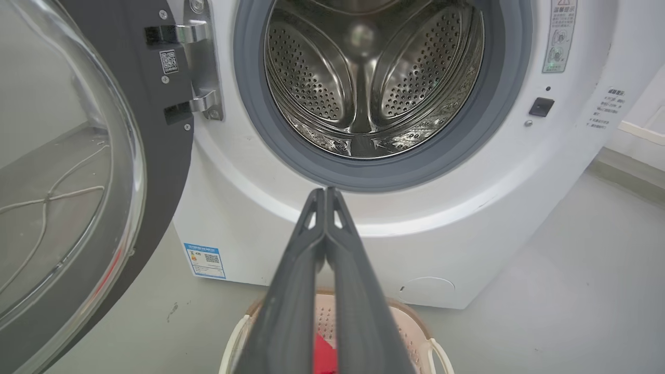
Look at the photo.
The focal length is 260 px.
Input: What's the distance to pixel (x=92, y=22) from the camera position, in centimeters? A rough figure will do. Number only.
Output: 18
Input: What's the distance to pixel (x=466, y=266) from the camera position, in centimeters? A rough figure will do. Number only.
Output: 47
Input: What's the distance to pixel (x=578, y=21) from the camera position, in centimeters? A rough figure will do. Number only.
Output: 25
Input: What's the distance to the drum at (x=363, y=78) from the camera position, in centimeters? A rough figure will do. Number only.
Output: 69
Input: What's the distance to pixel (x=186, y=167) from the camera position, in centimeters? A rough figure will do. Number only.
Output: 31
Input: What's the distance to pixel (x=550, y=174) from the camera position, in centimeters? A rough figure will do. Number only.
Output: 34
